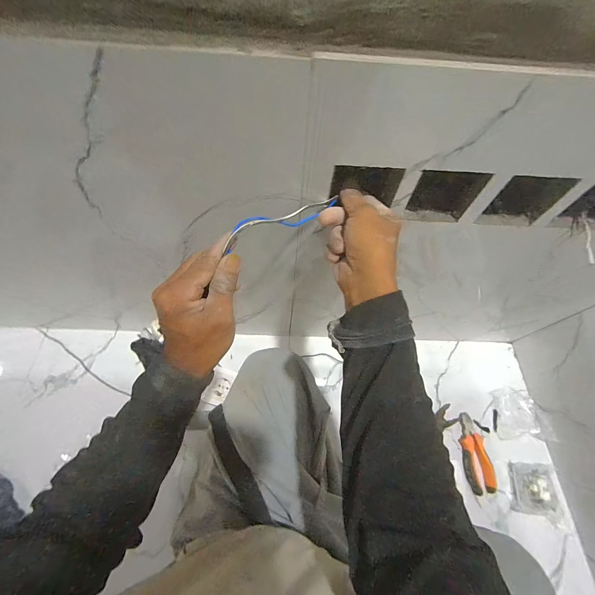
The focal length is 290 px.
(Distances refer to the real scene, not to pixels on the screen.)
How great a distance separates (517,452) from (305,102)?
810mm

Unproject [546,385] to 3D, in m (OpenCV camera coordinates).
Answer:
(0.578, 0.204, 0.670)

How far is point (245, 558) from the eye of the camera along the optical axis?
292 mm

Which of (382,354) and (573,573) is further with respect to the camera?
(573,573)

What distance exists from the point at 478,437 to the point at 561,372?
232mm

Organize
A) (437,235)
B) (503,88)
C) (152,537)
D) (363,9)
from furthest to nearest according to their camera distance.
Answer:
(437,235)
(152,537)
(503,88)
(363,9)

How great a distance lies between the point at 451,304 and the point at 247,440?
2.007 feet

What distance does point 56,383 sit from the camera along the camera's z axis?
0.679 metres

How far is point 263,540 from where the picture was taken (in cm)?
33.8

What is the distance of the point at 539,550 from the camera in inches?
22.39

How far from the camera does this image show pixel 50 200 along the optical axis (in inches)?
33.45

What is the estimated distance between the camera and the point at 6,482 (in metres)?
0.579

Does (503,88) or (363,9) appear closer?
(363,9)

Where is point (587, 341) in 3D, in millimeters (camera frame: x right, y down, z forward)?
(593, 89, 591)

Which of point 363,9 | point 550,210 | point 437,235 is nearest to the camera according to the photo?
point 363,9

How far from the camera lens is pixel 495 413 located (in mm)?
685

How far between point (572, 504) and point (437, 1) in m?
0.892

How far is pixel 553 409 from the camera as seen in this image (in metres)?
0.655

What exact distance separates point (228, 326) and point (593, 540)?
33.13 inches

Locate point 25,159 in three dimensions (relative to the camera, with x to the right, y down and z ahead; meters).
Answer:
(-0.707, -0.358, 0.750)

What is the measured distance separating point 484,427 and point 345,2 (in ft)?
2.624

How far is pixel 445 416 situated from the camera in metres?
0.674

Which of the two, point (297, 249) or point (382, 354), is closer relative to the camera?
point (382, 354)
